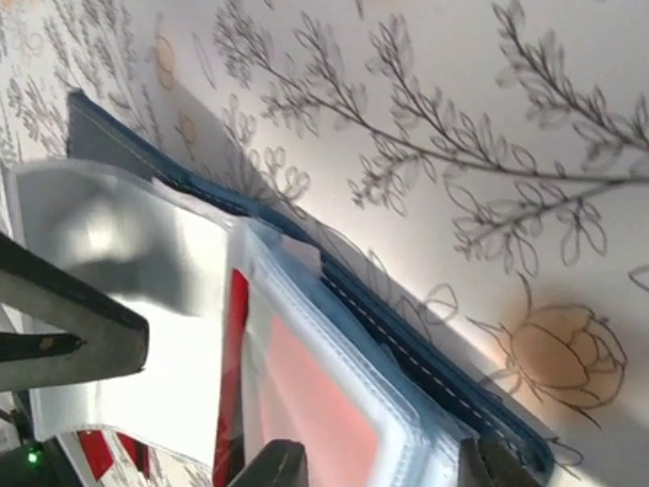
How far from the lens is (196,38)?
5.96 inches

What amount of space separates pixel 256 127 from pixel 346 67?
0.119 feet

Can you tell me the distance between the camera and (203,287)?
0.157 m

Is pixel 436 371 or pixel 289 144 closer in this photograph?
pixel 436 371

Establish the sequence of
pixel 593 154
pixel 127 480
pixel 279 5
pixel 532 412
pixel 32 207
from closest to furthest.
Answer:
pixel 593 154 < pixel 532 412 < pixel 279 5 < pixel 32 207 < pixel 127 480

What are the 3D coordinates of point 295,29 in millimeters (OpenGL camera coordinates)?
(-5, 40, -119)

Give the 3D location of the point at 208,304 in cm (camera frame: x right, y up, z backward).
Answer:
(-2.9, -1.5, -15.9)

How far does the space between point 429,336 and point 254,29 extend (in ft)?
0.234

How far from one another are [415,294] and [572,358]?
3.2 centimetres

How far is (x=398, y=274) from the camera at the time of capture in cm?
11.4

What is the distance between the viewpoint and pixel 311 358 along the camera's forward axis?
12.3 centimetres

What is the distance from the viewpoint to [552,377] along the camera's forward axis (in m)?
0.091

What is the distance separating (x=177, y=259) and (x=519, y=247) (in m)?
0.096

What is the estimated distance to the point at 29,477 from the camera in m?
0.496

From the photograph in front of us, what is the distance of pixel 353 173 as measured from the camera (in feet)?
0.382

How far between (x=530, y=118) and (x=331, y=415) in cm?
6.9

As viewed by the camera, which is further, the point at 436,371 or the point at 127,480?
the point at 127,480

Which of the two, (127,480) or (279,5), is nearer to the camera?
(279,5)

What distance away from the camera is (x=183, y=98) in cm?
16.5

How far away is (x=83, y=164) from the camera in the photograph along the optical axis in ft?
0.537

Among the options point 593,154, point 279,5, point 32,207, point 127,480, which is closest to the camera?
point 593,154

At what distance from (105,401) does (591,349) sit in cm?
16.0

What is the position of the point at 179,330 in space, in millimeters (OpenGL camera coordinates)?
(-39, -24, -173)
